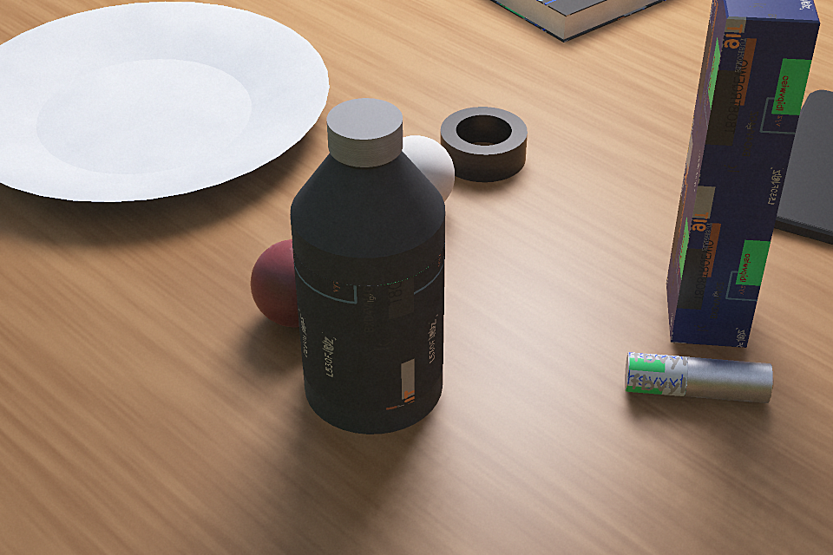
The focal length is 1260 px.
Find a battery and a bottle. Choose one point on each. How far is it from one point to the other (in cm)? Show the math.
Battery: pixel (698, 377), depth ~ 57.0 cm
Bottle: pixel (370, 276), depth ~ 50.5 cm
Difference in the image plane ~ 15.4 cm
Depth difference = 57.0 - 50.5 = 6.5 cm
Total distance = sqrt(difference in the image plane**2 + depth difference**2) = sqrt(15.4**2 + 6.5**2) = 16.7 cm
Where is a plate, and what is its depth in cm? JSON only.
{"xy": [152, 100], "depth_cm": 77.4}
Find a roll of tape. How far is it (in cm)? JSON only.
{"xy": [485, 131], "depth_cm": 74.0}
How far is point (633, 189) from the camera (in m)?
0.708
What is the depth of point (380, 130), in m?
0.489
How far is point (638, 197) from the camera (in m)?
0.702
